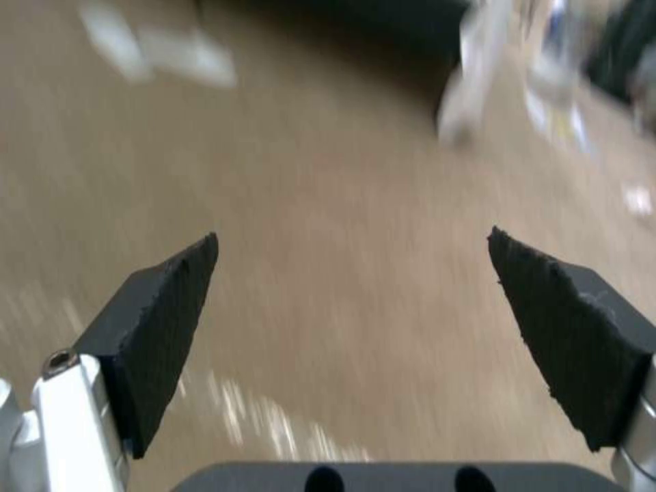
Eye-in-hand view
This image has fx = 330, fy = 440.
Distance of pixel <26, 262> relative to pixel <90, 210>?
(A) 70 millimeters
(B) 100 millimeters
(C) 49 millimeters
(D) 34 millimeters
B
distance from camera to pixel <26, 262>?
(A) 212 millimeters
(B) 102 millimeters
(C) 437 millimeters
(D) 905 millimeters
C
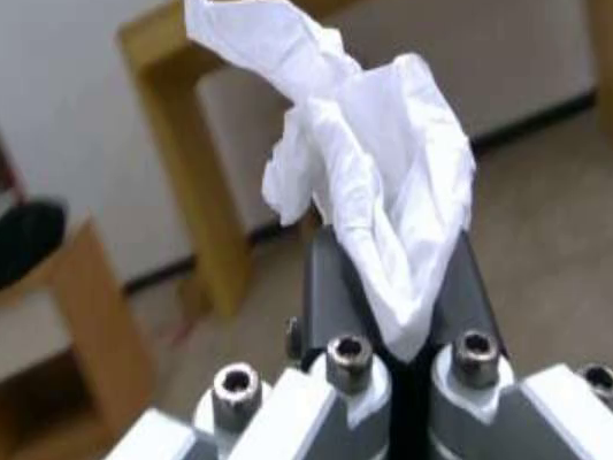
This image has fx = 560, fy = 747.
Distance of pixel <7, 347> relative to pixel <541, 194>?
(A) 6625 millimeters
(B) 1399 millimeters
(C) 3945 millimeters
(D) 2349 millimeters
B
distance from camera to pixel <115, 151>?
(A) 18189 millimeters
(B) 8788 millimeters
(C) 2051 millimeters
(D) 4246 millimeters
C
